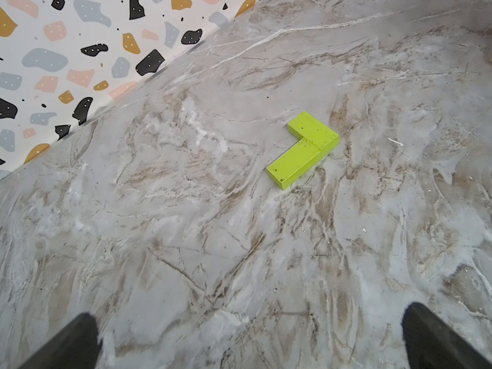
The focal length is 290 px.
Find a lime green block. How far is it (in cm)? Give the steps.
Location: (316, 138)
Edges: (269, 174), (323, 124)
Span in the image = sqrt((323 - 269)^2 + (174 - 124)^2) = 74 px
True span: about 8.9 cm
Distance = focal length * true span / span in the image = 290 * 8.9 / 74 = 34.9 cm
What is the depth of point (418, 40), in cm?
42.7
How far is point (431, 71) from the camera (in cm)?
38.8
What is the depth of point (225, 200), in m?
0.35
